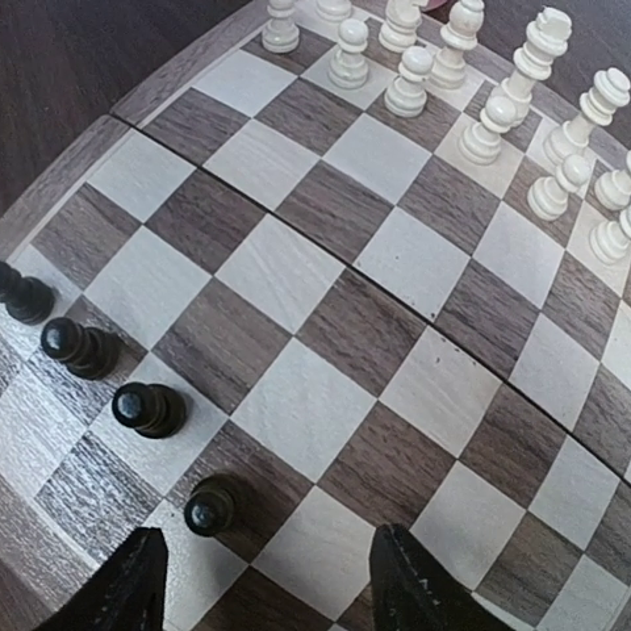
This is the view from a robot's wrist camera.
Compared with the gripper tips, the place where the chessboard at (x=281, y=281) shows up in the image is higher.
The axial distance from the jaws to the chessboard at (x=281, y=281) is 0.06 m.
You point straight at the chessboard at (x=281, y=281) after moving 0.00 m to the right and 0.04 m up.
